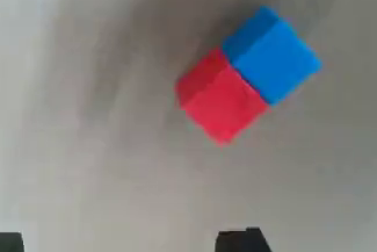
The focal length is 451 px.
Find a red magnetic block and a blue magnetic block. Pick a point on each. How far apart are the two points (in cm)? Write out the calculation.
Red magnetic block: at (221, 95), depth: about 23.7 cm
Blue magnetic block: at (273, 56), depth: about 23.0 cm
Gap in the image plane: about 3.3 cm
Depth gap = 23.7 - 23.0 = 0.7 cm
Straight-line distance = sqrt(gap in the image plane^2 + depth gap^2) = sqrt(3.3^2 + 0.7^2) = 3.4 cm
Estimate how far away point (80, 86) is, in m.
0.27
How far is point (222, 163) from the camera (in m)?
0.30
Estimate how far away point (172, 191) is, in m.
0.30
